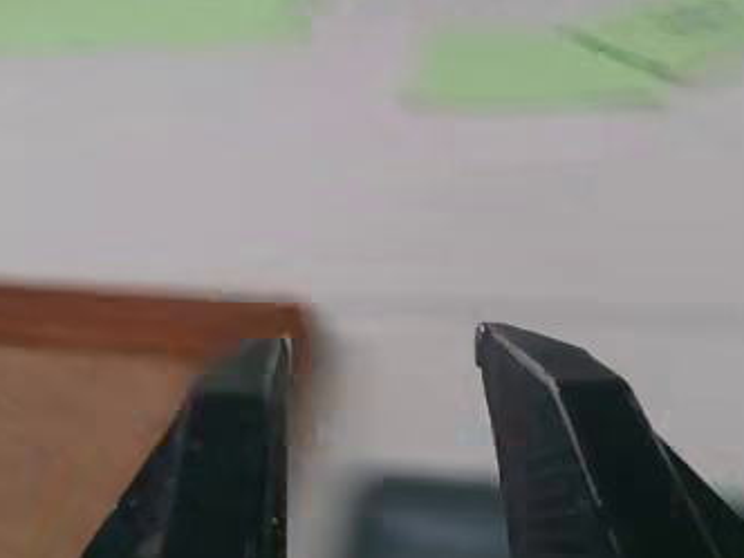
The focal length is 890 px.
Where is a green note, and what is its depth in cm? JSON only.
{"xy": [473, 66], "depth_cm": 30.0}
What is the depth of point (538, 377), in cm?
8.0
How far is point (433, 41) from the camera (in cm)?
31.8
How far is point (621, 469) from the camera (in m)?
0.07
